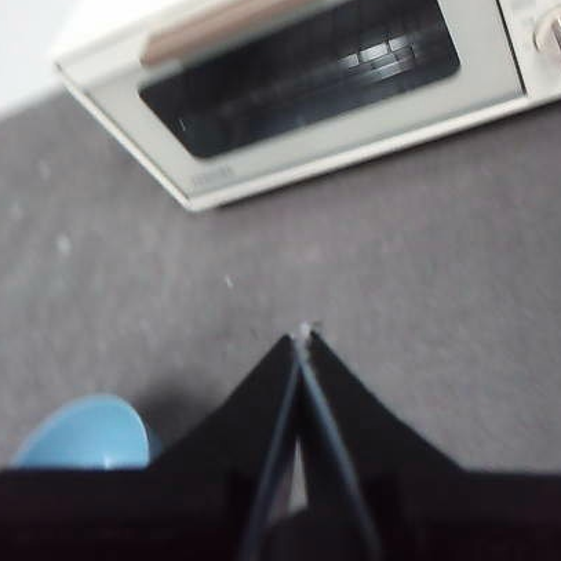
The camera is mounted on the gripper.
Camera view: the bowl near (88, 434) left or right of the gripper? Left!
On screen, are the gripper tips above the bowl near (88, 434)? Yes.
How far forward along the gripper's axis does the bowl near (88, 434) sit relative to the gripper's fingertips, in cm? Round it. That'd be 24 cm.
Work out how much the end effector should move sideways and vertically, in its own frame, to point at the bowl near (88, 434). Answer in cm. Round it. The gripper should go 15 cm to the left and 22 cm down.
